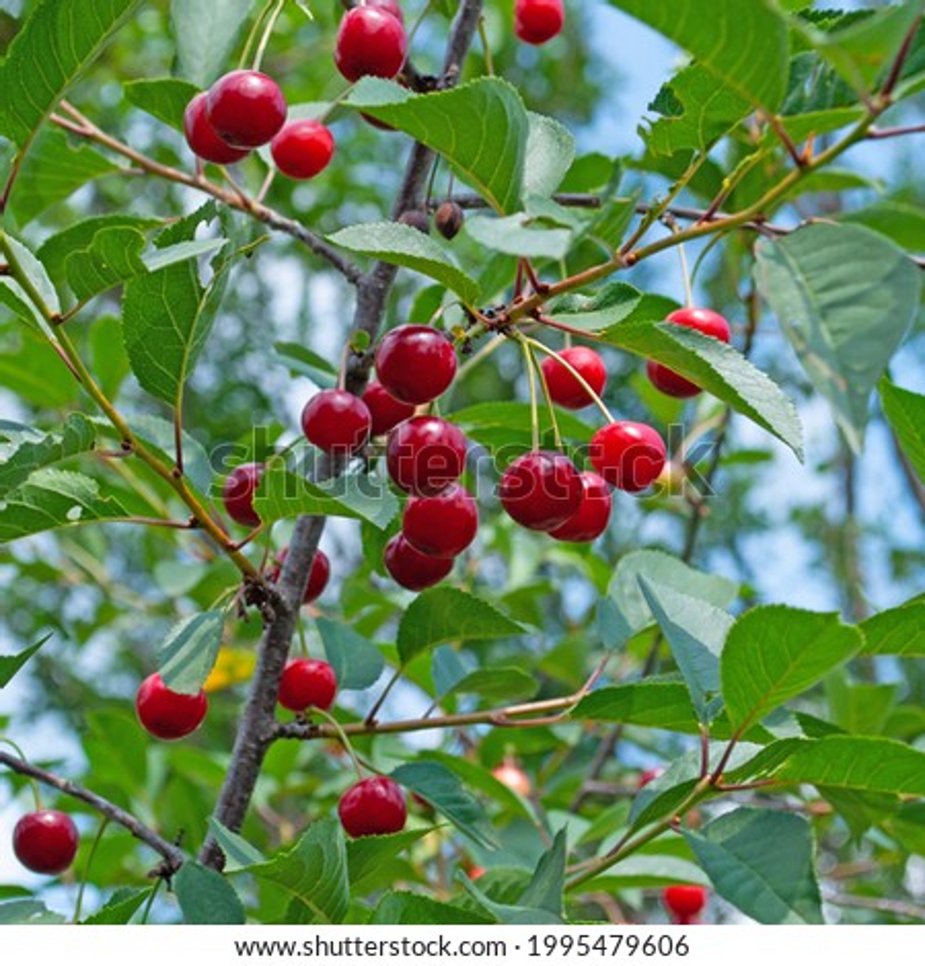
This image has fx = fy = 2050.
sensor-to-green leaf at (461, 130) distance = 414 millimetres.
depth of the cherry at (704, 327) = 494 millimetres.
the dark red cherry at (541, 490) depth value = 471 millimetres.
depth of the spot at pixel (243, 114) = 487 millimetres.
